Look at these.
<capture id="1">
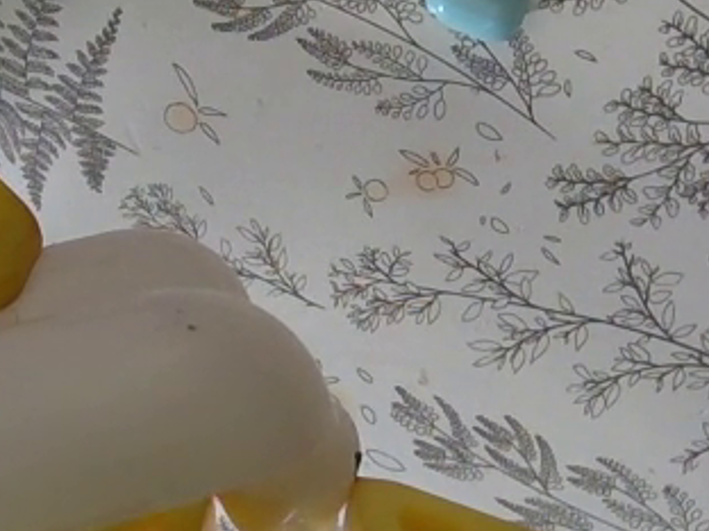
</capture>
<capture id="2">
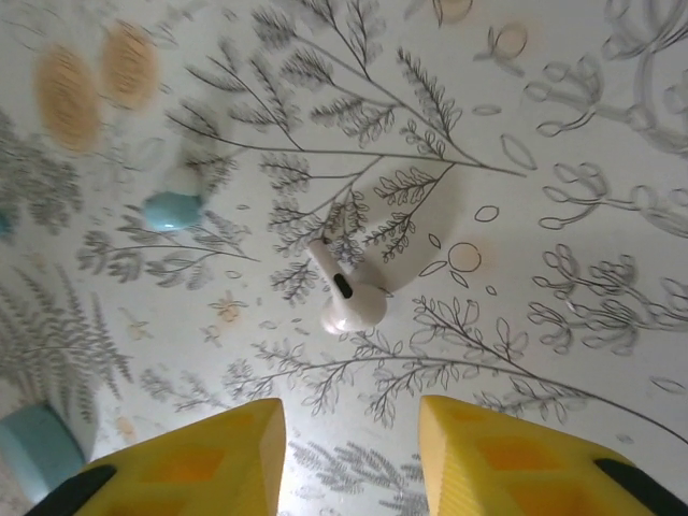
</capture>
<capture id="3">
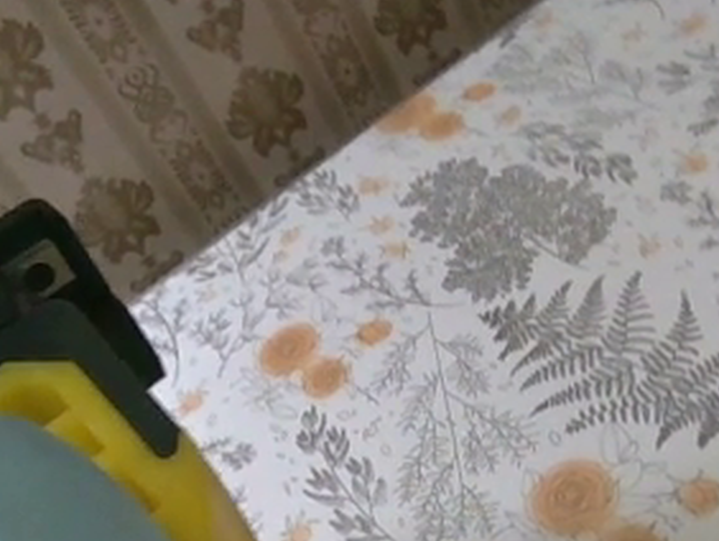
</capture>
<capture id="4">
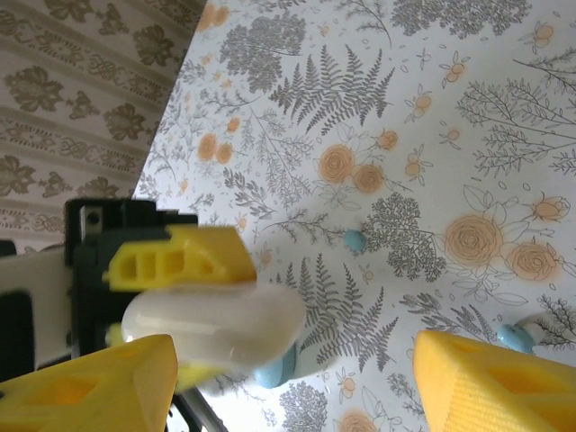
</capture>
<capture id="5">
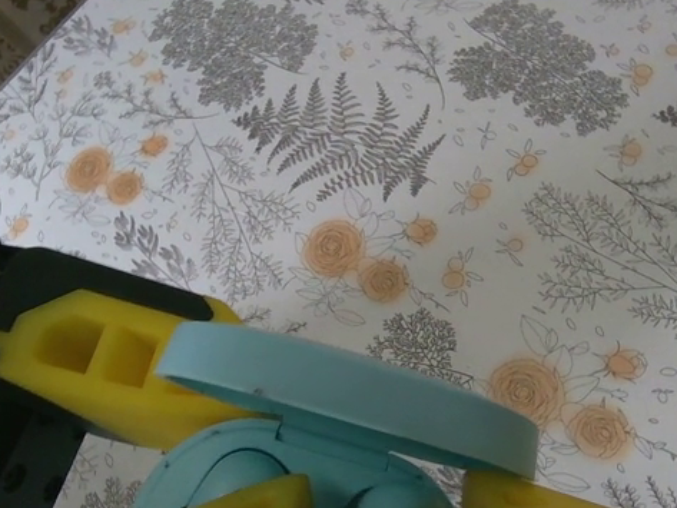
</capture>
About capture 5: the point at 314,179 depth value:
0.388 metres
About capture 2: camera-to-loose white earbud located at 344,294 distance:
0.126 metres
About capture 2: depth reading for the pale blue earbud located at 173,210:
0.147 metres
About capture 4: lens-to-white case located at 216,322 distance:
0.109 metres
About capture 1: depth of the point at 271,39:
0.208 metres
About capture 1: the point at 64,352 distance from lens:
0.082 metres
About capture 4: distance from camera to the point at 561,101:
0.250 metres
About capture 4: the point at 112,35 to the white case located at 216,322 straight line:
0.608 metres
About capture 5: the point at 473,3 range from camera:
0.414 metres
